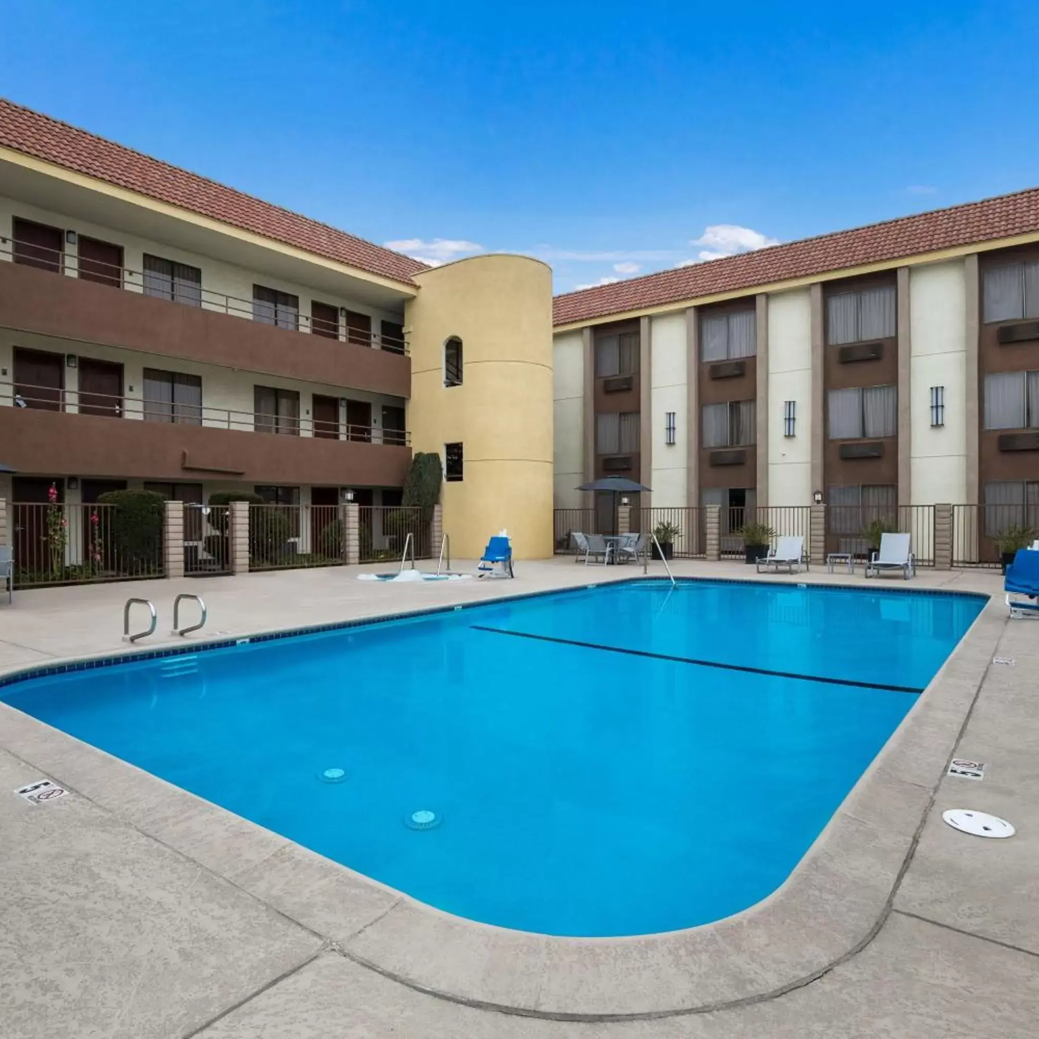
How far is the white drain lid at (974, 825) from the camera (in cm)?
355.3
